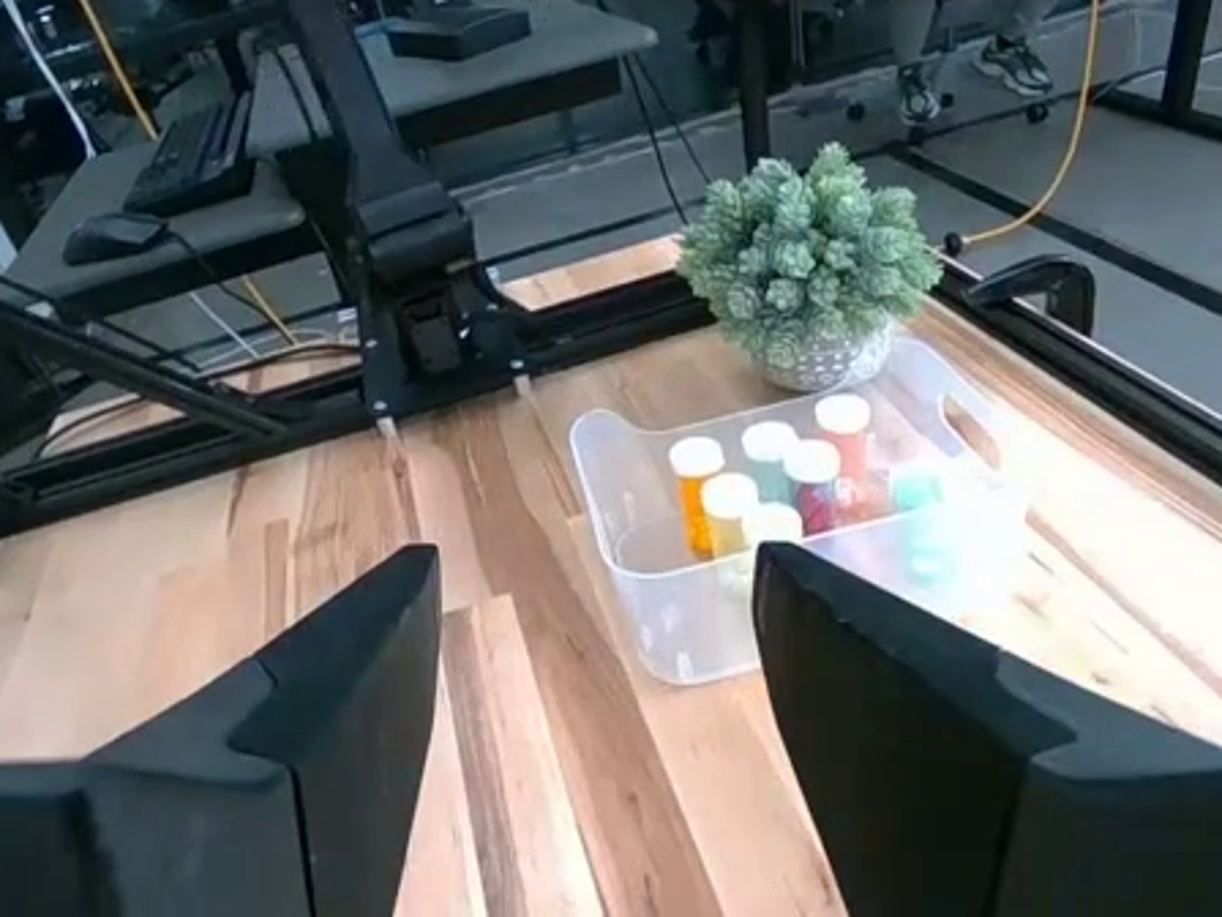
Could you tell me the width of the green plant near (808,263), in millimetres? 132
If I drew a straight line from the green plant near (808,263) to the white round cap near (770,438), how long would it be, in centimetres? 11.9
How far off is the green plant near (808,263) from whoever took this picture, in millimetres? 507
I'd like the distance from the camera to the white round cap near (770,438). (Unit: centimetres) 45.4
